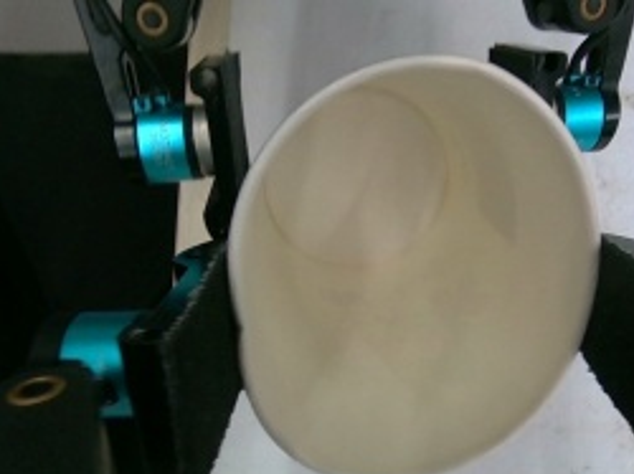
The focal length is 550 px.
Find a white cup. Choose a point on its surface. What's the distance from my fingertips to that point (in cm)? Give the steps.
Where the fingertips would meet: at (415, 335), depth ≈ 11.2 cm
White cup: at (414, 244), depth ≈ 13.9 cm
Forward = object depth − fingertip depth = 13.9 − 11.2 = 2.7 cm
Right of the fingertips ≈ 0.2 cm
Down from the fingertips ≈ -2.1 cm
Straight-line distance = √(forward² + right² + down²) = √(2.7² + 0.2² + (-2.1)²) = 3.4 cm
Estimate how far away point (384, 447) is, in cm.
9.8
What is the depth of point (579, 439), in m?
0.186
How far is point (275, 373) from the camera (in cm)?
9.5
